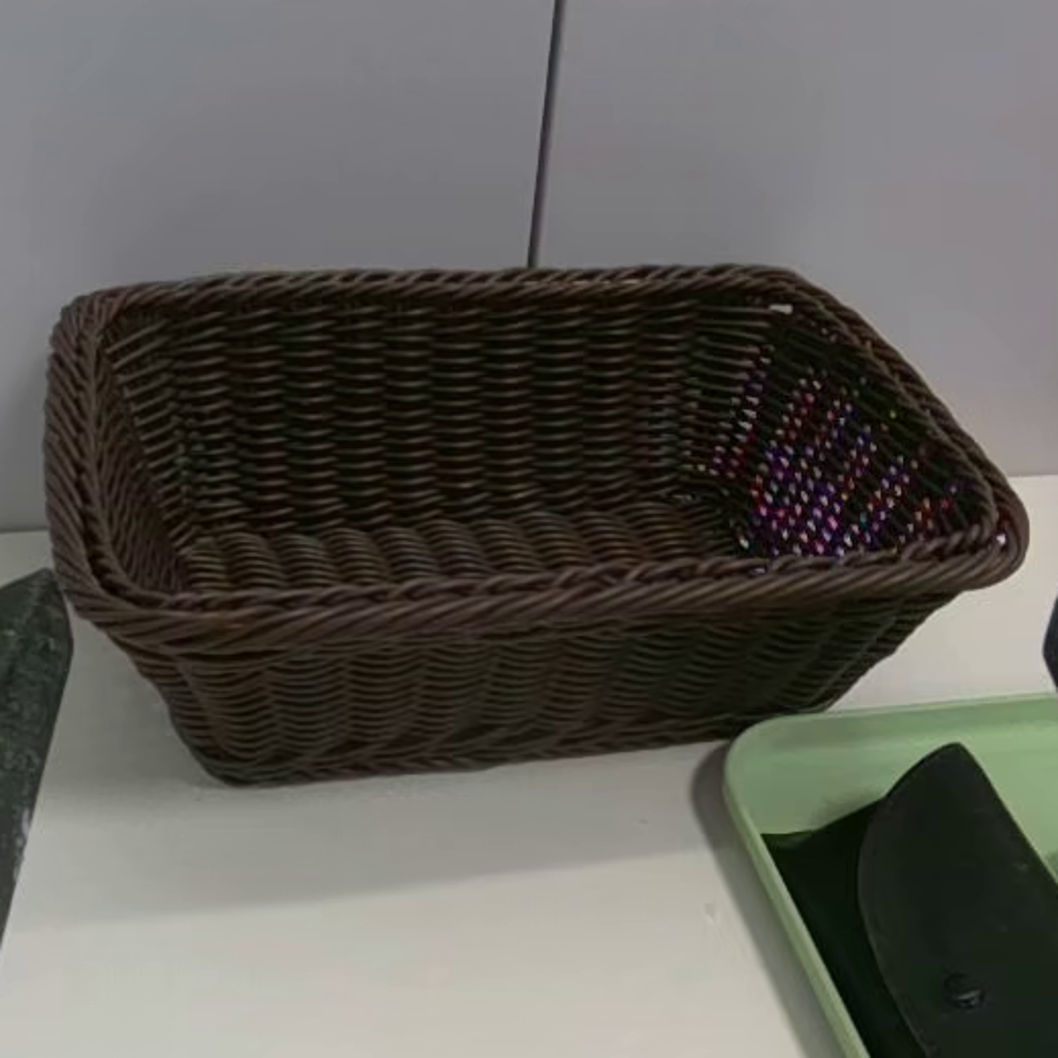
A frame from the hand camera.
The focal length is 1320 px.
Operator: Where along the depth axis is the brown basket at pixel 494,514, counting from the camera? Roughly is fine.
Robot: 0.55 metres
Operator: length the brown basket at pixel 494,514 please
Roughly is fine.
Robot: 0.29 metres
